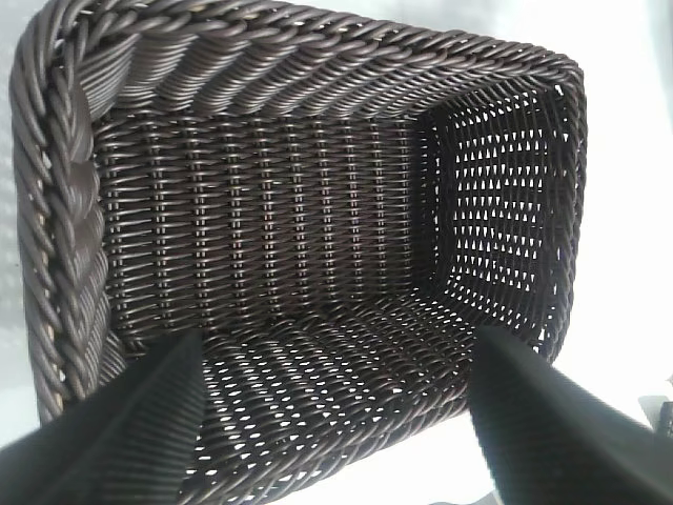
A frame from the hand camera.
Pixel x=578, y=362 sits 22 inches from the camera.
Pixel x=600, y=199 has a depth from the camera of 22 inches.
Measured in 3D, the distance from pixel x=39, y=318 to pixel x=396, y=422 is 6 inches.
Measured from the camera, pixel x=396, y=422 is 10 inches away.
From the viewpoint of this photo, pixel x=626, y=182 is 22 inches away.
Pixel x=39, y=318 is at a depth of 7 inches.
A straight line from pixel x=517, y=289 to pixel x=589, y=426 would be 10 inches long.
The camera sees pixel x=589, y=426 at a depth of 3 inches.
